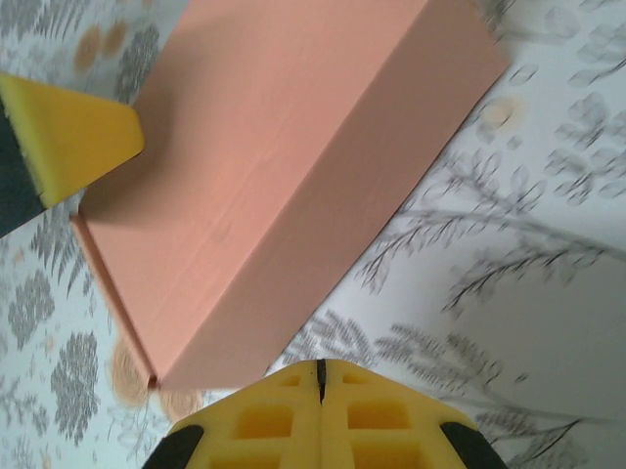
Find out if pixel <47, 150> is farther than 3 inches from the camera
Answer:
yes
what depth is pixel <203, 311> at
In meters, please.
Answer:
0.115
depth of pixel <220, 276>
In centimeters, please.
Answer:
11.3
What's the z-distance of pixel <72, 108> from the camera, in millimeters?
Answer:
108
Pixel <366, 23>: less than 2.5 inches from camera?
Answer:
no
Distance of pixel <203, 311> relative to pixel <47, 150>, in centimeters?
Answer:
6.1
